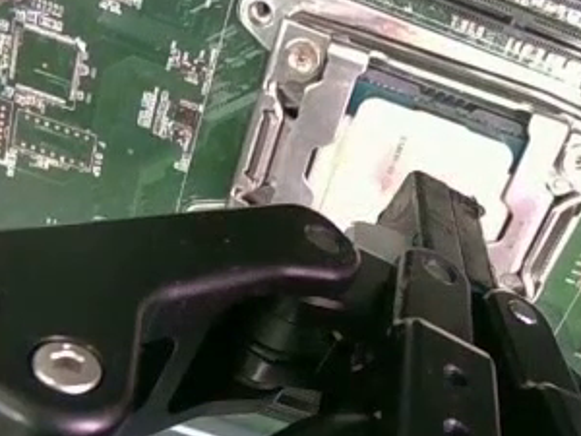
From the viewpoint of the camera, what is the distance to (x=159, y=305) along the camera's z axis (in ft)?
0.284

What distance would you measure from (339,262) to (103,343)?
1.60 inches

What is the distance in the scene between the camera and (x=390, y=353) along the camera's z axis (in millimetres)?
95

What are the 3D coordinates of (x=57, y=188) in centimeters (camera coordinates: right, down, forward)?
(-6.0, -0.7, 20.9)

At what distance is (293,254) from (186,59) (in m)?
0.097

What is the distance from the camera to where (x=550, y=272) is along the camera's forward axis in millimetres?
197

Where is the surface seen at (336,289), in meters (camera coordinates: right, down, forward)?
(0.006, 0.010, 0.107)

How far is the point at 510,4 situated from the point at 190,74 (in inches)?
3.01

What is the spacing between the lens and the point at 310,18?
177 mm

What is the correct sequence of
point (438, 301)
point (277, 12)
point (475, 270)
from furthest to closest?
1. point (277, 12)
2. point (475, 270)
3. point (438, 301)

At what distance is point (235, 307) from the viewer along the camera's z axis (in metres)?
0.106

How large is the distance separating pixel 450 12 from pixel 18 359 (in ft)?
0.431

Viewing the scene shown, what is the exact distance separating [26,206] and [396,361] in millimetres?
148

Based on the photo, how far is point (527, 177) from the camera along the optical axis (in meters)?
0.181

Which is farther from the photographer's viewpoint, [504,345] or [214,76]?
[214,76]

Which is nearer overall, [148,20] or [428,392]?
[428,392]

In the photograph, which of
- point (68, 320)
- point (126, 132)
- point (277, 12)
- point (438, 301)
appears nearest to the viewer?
point (68, 320)

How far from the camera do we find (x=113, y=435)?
7.1 centimetres

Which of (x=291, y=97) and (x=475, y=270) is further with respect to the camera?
(x=291, y=97)

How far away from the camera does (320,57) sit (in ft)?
0.581

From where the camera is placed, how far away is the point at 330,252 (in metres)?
0.109

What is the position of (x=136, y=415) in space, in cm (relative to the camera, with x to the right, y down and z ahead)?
(-1.8, 2.4, 9.4)

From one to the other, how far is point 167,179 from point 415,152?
65 millimetres
